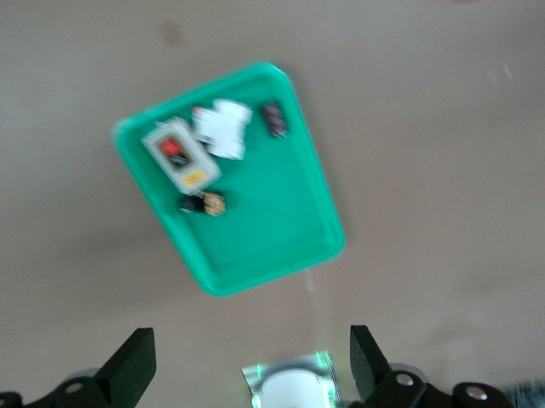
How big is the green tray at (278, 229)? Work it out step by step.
Physical size ≈ 32.8 cm
Opposite edges: (192, 90), (273, 279)
Apparent size = √((273 − 192)² + (279 − 90)²) = 206 px
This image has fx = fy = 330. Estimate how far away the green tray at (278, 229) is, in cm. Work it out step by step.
Depth = focal length × physical size ÷ apparent size = 330 × 32.8 ÷ 206 = 52.5 cm
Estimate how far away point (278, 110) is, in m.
0.463
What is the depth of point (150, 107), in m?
0.456
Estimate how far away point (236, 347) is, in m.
0.675
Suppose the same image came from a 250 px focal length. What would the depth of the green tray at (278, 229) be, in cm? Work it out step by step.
Depth = focal length × physical size ÷ apparent size = 250 × 32.8 ÷ 206 = 39.8 cm
